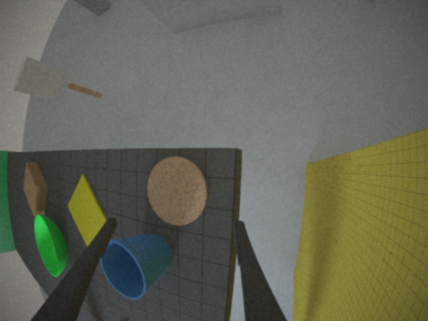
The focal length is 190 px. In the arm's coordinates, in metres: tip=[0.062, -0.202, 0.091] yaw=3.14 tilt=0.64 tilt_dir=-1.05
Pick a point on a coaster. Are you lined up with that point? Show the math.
Coaster: pixel (177, 190)
Spot straight below the gripper: (223, 200)
Offset right in the picture ≈ -0.059 m
Offset up in the picture ≈ 0.010 m
Picture right, in the arm's axes = (cos(yaw), sin(yaw)) = (cos(3.14), sin(3.14)) = (-1.000, 0.002)
Picture up, in the arm's axes = (-sin(yaw), cos(yaw)) = (-0.002, -1.000)
Move = offset right × picture right + offset up × picture up = -0.059 × (-1.000, 0.002) + 0.010 × (-0.002, -1.000) = (0.059, -0.010) m
Target = tip + move = (0.062, -0.202) + (0.059, -0.010) = (0.121, -0.212) m
Distance to move = √(0.059² + (-0.010)²) = 0.060 m
Lined up (within 0.02 m)? 0.060 ≥ 0.02, so no
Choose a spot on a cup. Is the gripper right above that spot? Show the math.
Cup: pixel (127, 270)
Spot straight below the gripper: (223, 200)
Offset right in the picture ≈ -0.128 m
Offset up in the picture ≈ -0.104 m
Picture right, in the arm's axes = (cos(yaw), sin(yaw)) = (cos(3.14), sin(3.14)) = (-1.000, 0.002)
Picture up, in the arm's axes = (-sin(yaw), cos(yaw)) = (-0.002, -1.000)
Move = offset right × picture right + offset up × picture up = -0.128 × (-1.000, 0.002) + (-0.104) × (-0.002, -1.000) = (0.128, 0.104) m
Target = tip + move = (0.062, -0.202) + (0.128, 0.104) = (0.190, -0.098) m
Distance to move = √(0.128² + 0.104²) = 0.165 m
Lined up (within 0.02 m)? 0.165 ≥ 0.02, so no
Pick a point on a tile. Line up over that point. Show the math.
Tile: pixel (86, 210)
Spot straight below the gripper: (223, 200)
Offset right in the picture ≈ -0.279 m
Offset up in the picture ≈ -0.041 m
Picture right, in the arm's axes = (cos(yaw), sin(yaw)) = (cos(3.14), sin(3.14)) = (-1.000, 0.002)
Picture up, in the arm's axes = (-sin(yaw), cos(yaw)) = (-0.002, -1.000)
Move = offset right × picture right + offset up × picture up = -0.279 × (-1.000, 0.002) + (-0.041) × (-0.002, -1.000) = (0.279, 0.040) m
Target = tip + move = (0.062, -0.202) + (0.279, 0.040) = (0.341, -0.162) m
Distance to move = √(0.279² + 0.040²) = 0.282 m
Already lined up (within 0.02 m)? 0.282 ≥ 0.02, so no
